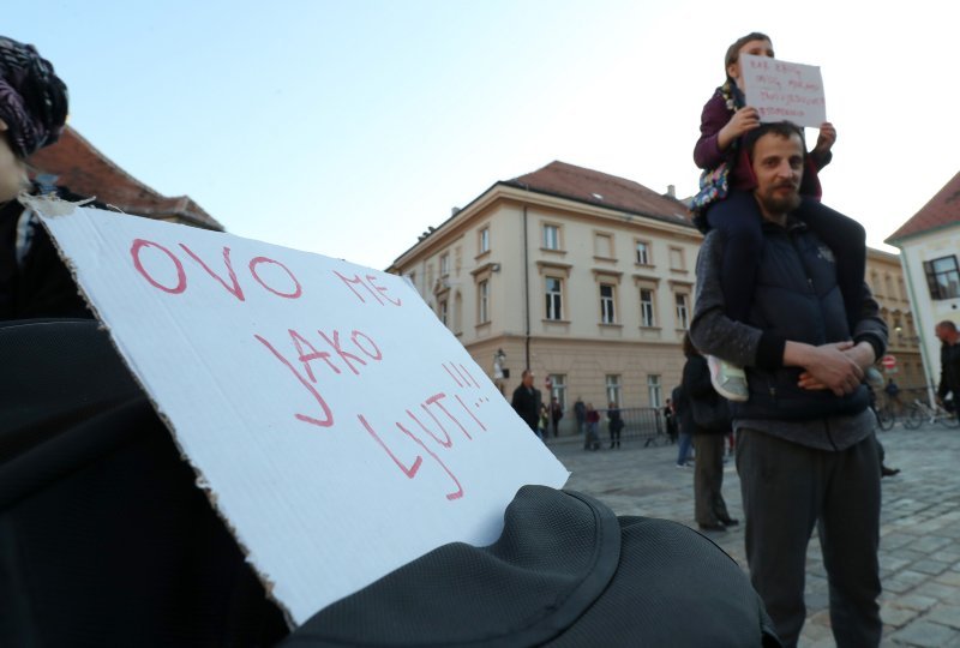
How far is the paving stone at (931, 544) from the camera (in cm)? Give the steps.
Edge pixels: (905, 551), (948, 538)
Real span ~ 26.7 cm
Span in pixels = sqrt((948 - 905)**2 + (551 - 538)**2) = 45 px
Focal length ~ 500 px
Depth = focal length * real span / span in pixels = 500 * 26.7 / 45 = 296.7 cm
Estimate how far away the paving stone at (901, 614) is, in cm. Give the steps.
Edge pixels: (881, 606), (921, 611)
Real span ~ 16.7 cm
Span in pixels = sqrt((921 - 881)**2 + (611 - 606)**2) = 40 px
Depth = focal length * real span / span in pixels = 500 * 16.7 / 40 = 208.8 cm
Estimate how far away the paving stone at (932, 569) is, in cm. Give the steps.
Edge pixels: (909, 570), (954, 565)
Real span ~ 23.3 cm
Span in pixels = sqrt((954 - 909)**2 + (570 - 565)**2) = 45 px
Depth = focal length * real span / span in pixels = 500 * 23.3 / 45 = 258.9 cm
